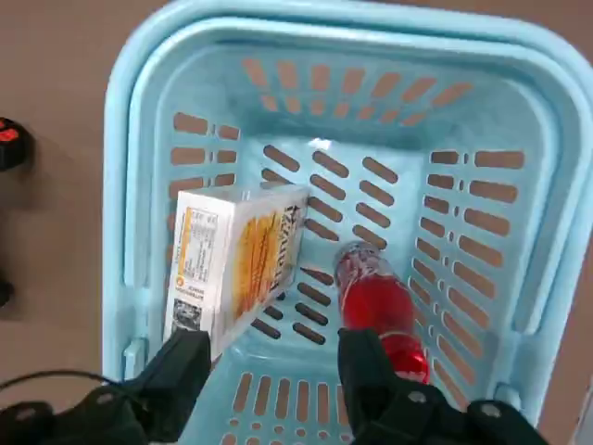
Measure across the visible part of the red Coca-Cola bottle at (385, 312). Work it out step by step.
Actual size ≈ 4.6 cm
Endpoints: (343, 323), (413, 306)
Apparent size = sqrt((413 - 343)^2 + (323 - 306)^2) = 72 px
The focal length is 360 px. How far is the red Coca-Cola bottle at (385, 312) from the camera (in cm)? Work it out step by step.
Depth = focal length * actual size / apparent size = 360 * 4.6 / 72 = 23.0 cm
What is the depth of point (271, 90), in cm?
24.1
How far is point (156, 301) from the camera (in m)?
0.20
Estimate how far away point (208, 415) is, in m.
0.29
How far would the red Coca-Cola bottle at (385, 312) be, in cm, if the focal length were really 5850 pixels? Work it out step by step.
Depth = focal length * actual size / apparent size = 5850 * 4.6 / 72 = 373.7 cm
